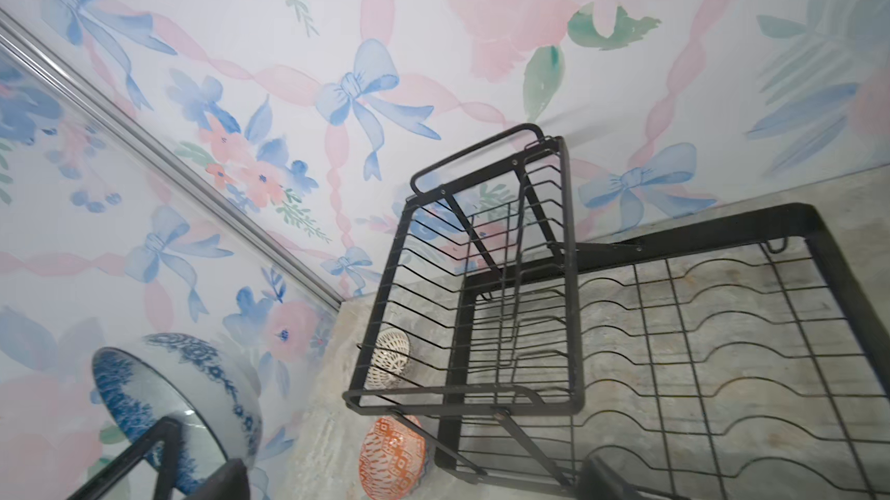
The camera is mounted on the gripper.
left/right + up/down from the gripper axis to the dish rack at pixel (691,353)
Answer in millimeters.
To line the gripper up with the dish rack at pixel (691,353) in its own frame, it should move 322 mm to the right and 162 mm down.
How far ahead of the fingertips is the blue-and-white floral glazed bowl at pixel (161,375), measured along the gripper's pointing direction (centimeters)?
Roughly 8.6 cm ahead of the tips.
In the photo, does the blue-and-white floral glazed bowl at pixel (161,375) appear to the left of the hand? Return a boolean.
true
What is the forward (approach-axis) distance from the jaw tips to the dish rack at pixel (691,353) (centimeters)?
25.6 cm forward.
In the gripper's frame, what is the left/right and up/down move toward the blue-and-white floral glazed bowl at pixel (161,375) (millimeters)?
Shift 134 mm to the left and 40 mm down.
